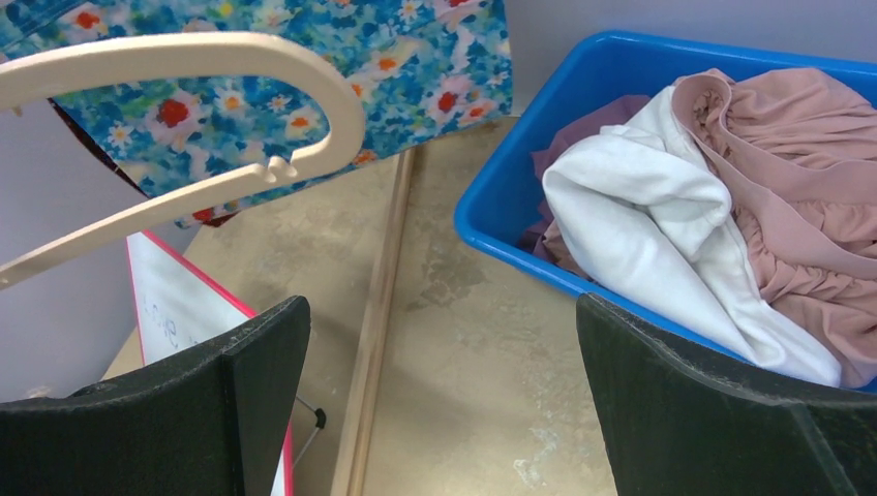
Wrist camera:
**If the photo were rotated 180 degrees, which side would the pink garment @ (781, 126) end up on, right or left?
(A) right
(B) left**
B

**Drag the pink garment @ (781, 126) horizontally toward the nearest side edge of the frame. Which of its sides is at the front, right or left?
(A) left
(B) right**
B

